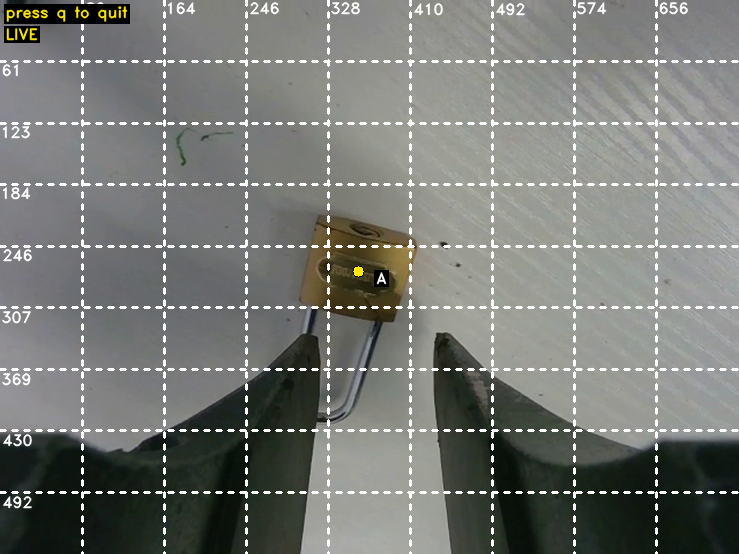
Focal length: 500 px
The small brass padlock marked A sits 0.8 in from the gripper's fingertips.
